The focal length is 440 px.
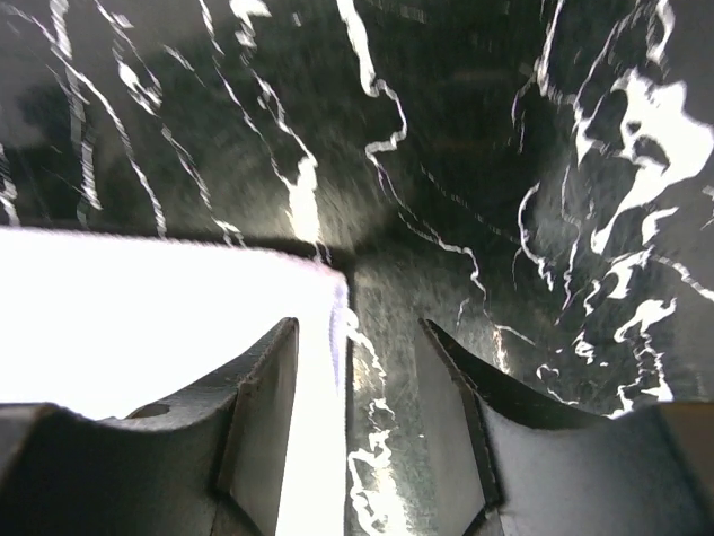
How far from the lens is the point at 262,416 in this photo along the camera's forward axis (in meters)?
0.093

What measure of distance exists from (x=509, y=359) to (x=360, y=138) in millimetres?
106

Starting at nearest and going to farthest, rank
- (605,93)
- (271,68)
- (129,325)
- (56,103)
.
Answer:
1. (605,93)
2. (271,68)
3. (56,103)
4. (129,325)

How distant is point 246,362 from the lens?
0.339ft

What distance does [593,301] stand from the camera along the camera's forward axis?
164 millimetres

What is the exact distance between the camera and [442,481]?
0.338 ft

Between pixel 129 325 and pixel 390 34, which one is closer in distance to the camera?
pixel 390 34

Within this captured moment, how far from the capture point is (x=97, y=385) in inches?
9.05

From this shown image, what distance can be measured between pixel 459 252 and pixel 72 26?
175mm

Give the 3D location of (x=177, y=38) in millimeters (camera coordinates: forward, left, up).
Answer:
(166, 68, 86)

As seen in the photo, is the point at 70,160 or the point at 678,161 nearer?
the point at 678,161

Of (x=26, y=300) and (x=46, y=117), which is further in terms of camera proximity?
(x=26, y=300)

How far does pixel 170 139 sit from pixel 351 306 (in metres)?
0.101

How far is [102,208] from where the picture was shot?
198 mm

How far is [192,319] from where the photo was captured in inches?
8.18

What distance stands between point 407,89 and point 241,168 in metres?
0.072

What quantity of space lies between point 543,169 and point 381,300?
0.079 meters

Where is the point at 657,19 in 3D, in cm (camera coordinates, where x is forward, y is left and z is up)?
(13.3, -9.1, 7.5)

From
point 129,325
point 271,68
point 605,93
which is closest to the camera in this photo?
point 605,93

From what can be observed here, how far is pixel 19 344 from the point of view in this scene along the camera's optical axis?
0.236m

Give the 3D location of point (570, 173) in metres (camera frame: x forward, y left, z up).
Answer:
(0.152, -0.074, 0.033)

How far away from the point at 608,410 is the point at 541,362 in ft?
0.112

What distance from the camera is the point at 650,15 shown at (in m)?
0.132
